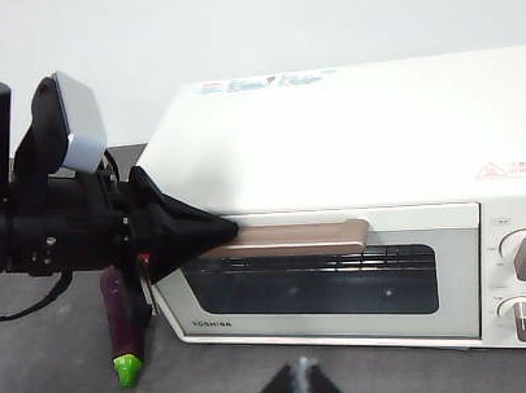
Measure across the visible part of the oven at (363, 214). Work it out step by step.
Actual span ≈ 26.5 cm
Opposite edges: (347, 66), (377, 343)
Apparent span = √((377 − 347)² + (343 − 66)²) = 279 px
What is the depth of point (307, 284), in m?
0.51
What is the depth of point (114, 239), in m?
0.40
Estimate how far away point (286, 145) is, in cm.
49.5
